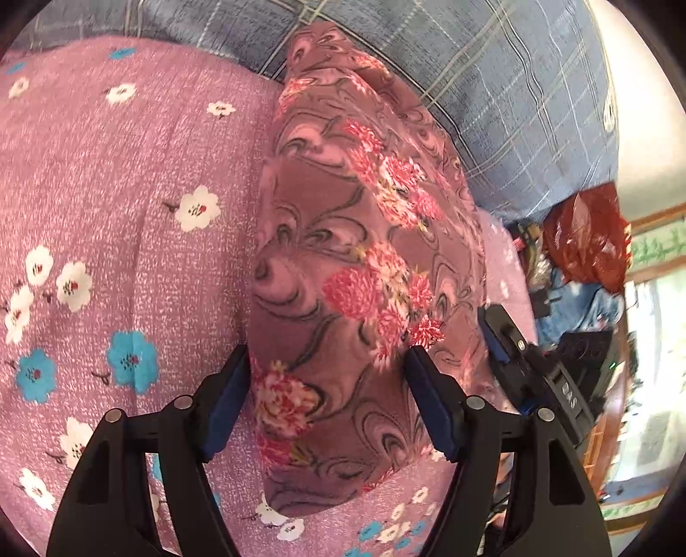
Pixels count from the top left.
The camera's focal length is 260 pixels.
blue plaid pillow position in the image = (523, 99)
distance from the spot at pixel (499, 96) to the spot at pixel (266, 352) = 0.36m
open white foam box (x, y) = Can't see any open white foam box
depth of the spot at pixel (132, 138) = 0.10m
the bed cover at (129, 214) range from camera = 0.10m
